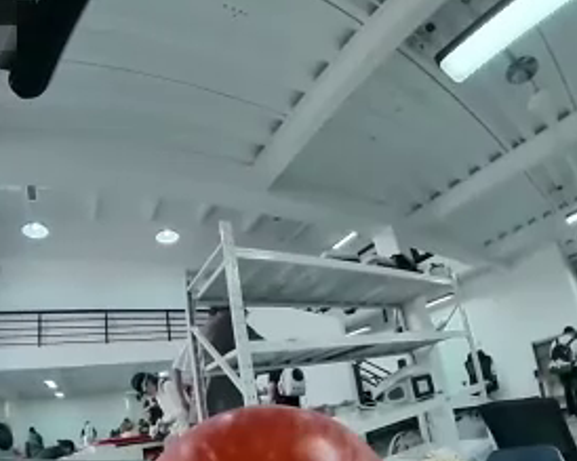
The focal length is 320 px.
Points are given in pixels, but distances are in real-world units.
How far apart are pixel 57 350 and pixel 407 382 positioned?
284.00 inches

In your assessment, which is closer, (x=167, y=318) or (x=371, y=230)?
(x=371, y=230)

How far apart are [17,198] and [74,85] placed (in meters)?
4.752

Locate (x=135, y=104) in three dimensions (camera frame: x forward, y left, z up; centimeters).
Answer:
(188.2, 89.5, 81.2)

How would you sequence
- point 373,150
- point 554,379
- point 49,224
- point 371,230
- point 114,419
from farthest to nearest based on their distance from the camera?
point 114,419 > point 49,224 > point 554,379 > point 371,230 > point 373,150

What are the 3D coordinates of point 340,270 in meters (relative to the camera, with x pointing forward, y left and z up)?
(1.784, -0.290, -0.215)

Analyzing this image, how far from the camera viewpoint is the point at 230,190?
7.647ft

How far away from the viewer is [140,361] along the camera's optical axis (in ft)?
21.217

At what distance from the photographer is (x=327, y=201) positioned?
9.373 feet

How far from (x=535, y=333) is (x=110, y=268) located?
9.044 meters

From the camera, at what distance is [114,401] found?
23.372 ft

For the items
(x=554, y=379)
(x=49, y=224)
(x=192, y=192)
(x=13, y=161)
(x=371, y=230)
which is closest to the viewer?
(x=13, y=161)

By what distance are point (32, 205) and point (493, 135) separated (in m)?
6.821

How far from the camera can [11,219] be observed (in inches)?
203.51

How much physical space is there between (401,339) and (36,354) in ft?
24.351

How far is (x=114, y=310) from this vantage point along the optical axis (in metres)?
6.650

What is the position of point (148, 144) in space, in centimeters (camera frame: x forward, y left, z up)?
(213.1, 92.6, 62.3)

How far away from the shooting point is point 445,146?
8.910ft

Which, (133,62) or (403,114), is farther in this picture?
(403,114)

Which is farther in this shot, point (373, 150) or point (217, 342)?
point (373, 150)

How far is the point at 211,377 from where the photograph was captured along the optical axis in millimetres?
1616

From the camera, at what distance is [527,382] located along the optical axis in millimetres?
4477

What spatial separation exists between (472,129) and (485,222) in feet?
6.602
